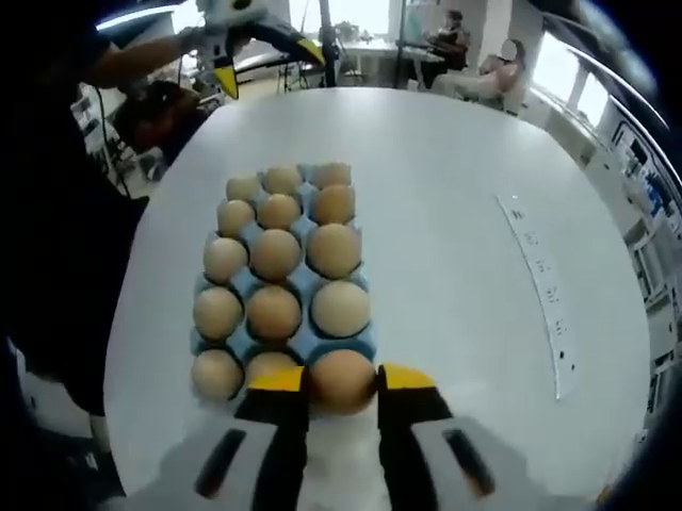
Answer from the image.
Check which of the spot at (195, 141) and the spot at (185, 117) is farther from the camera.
the spot at (185, 117)
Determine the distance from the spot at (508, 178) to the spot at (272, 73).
435.7 centimeters
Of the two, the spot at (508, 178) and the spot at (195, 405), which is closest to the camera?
the spot at (195, 405)
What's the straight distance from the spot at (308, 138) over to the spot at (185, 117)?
90.6 centimeters
